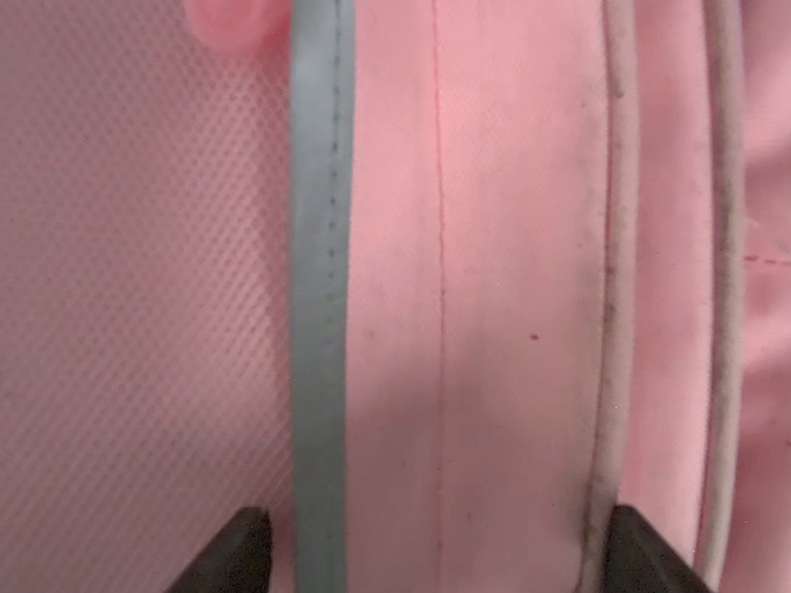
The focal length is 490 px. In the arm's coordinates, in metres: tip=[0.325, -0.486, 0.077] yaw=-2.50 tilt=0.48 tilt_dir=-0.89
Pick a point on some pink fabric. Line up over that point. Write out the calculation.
Pink fabric: pixel (23, 420)
Where the gripper would land: (423, 542)
Offset right in the image ≈ -0.069 m
Offset up in the image ≈ 0.025 m
Image right, in the arm's axes = (cos(yaw), sin(yaw)) = (cos(-2.50), sin(-2.50)) = (-0.801, -0.598)
Image up, in the arm's axes = (-sin(yaw), cos(yaw)) = (0.598, -0.801)
Move = offset right · image right + offset up · image up = -0.069 · (-0.801, -0.598) + 0.025 · (0.598, -0.801) = (0.070, 0.021) m
New position = tip + move = (0.325, -0.486) + (0.070, 0.021) = (0.395, -0.465) m
Length of the move = √(0.070² + 0.021²) = 0.073 m
Lined up already (within 0.02 m)? 0.073 ≥ 0.02, so no
